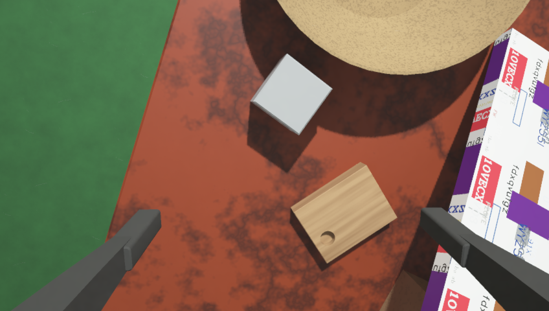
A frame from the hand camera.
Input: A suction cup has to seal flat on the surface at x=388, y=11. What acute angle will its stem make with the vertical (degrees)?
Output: about 0°
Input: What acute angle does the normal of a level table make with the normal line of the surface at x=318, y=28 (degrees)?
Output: about 50°
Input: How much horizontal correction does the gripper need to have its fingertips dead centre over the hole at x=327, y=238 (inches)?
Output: about 3 inches
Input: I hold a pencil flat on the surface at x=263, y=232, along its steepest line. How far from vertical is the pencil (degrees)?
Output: about 90°
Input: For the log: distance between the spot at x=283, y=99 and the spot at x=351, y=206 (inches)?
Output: about 4 inches
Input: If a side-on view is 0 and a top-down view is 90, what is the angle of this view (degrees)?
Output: about 79°
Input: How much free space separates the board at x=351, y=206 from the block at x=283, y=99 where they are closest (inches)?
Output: about 2 inches
